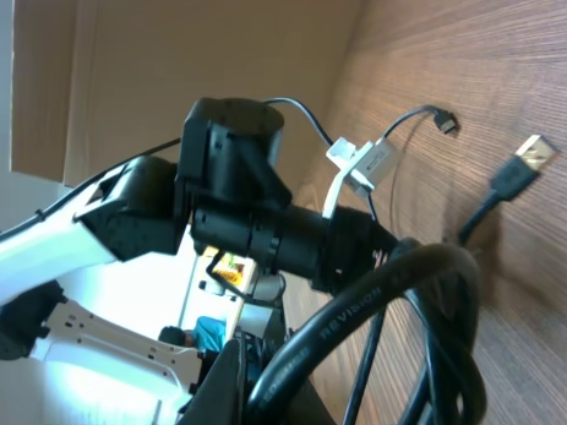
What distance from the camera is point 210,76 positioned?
0.896 m

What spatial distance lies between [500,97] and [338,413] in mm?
357

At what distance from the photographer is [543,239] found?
0.793 ft

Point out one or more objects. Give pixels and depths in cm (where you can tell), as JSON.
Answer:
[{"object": "thick printed cable", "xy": [360, 310]}, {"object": "gold-tipped plug", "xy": [533, 152], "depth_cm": 26.7}, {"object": "white adapter", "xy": [359, 158], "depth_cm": 31.8}]

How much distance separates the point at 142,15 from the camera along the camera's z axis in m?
0.853

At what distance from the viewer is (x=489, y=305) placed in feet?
0.886

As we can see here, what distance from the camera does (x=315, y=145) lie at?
93.2 cm

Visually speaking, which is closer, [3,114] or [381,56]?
[381,56]

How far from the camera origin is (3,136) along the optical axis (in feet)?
7.128

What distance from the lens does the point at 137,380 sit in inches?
17.96

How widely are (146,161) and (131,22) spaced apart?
2.249 feet

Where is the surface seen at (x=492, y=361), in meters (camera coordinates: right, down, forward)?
(0.130, 0.093, 0.255)

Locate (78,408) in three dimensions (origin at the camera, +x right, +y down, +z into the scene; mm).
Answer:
(-1491, 1429, 2787)

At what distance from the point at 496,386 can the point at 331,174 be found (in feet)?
1.688

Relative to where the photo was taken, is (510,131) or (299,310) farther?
(299,310)

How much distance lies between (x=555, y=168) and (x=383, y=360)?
0.227 metres

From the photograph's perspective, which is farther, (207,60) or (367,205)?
(207,60)

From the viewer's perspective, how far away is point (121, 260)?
32.2 cm
